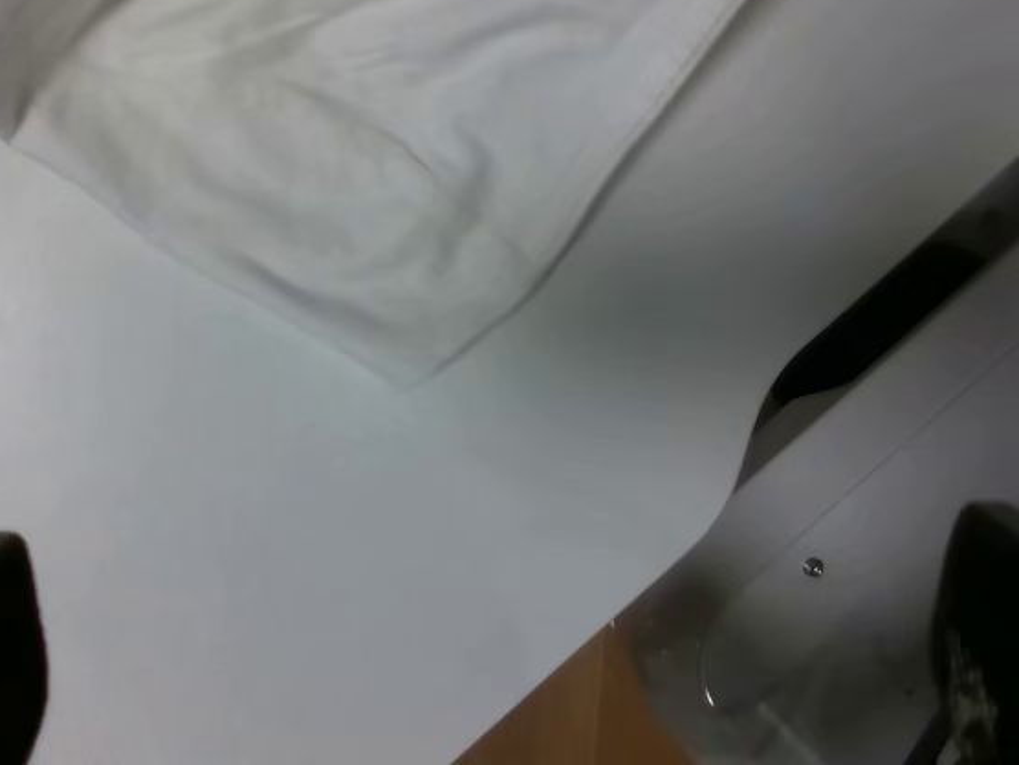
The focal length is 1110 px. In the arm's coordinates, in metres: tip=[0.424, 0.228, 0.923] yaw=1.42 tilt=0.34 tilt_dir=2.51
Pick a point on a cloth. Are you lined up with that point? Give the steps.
Cloth: at (361, 96)
Where the gripper would land: (341, 363)
Offset right in the picture ≈ 0.008 m
Offset up in the picture ≈ 0.076 m
Picture right, in the arm's axes = (cos(yaw), sin(yaw)) = (cos(1.42), sin(1.42)) = (0.150, 0.989)
Picture up, in the arm's axes = (-sin(yaw), cos(yaw)) = (-0.989, 0.150)
Move = offset right × picture right + offset up × picture up = 0.008 × (0.150, 0.989) + 0.076 × (-0.989, 0.150) = (-0.074, 0.019) m
Target = tip + move = (0.424, 0.228) + (-0.074, 0.019) = (0.350, 0.247) m
Length of the move = √((-0.074)² + 0.019²) = 0.076 m
Lined up (within 0.02 m)? 0.076 ≥ 0.02, so no
